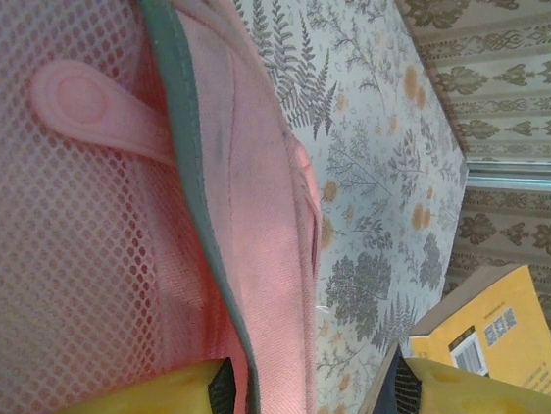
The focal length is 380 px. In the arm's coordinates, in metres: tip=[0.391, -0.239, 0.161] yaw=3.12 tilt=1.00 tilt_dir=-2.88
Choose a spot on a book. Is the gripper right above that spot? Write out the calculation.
Book: pixel (501, 334)
Spot straight below the gripper: (261, 355)
Offset right in the picture ≈ 0.212 m
Offset up in the picture ≈ -0.074 m, after correcting for the viewing angle (in raw pixels, the point is above the landing spot)
Picture right, in the arm's axes = (cos(yaw), sin(yaw)) = (cos(3.12), sin(3.12)) = (-1.000, 0.022)
Picture up, in the arm's axes = (-sin(yaw), cos(yaw)) = (-0.022, -1.000)
Move = offset right · picture right + offset up · picture up = 0.212 · (-1.000, 0.022) + (-0.074) · (-0.022, -1.000) = (-0.210, 0.079) m
Goal = tip + move = (0.391, -0.239) + (-0.210, 0.079) = (0.181, -0.160) m
Distance to move = √((-0.210)² + 0.079²) = 0.224 m
Lined up (within 0.02 m)? 0.224 ≥ 0.02, so no
